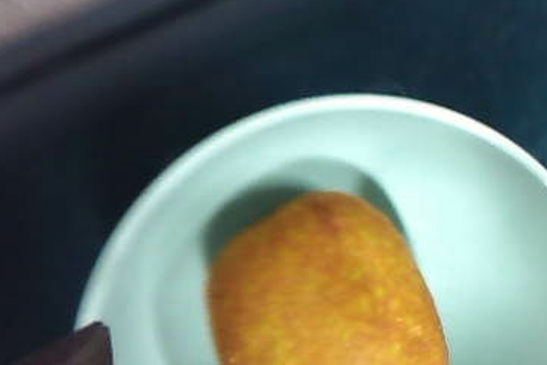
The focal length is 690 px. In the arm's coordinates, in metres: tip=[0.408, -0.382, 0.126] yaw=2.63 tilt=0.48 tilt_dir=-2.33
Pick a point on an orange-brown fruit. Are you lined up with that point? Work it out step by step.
Orange-brown fruit: at (332, 349)
Spot straight below the gripper: (350, 313)
Offset right in the image: about -0.005 m
Offset up in the image: about -0.008 m
Image right, in the arm's axes = (cos(yaw), sin(yaw)) = (cos(2.63), sin(2.63)) = (-0.872, 0.490)
Image up, in the arm's axes = (-sin(yaw), cos(yaw)) = (-0.490, -0.872)
Move = offset right * image right + offset up * image up = -0.005 * (-0.872, 0.490) + (-0.008) * (-0.490, -0.872) = (0.008, 0.005) m
Goal = tip + move = (0.408, -0.382) + (0.008, 0.005) = (0.416, -0.377) m
Distance to move = sqrt(0.008^2 + 0.005^2) = 0.009 m
Lined up (within 0.02 m)? 0.009 < 0.02, so yes
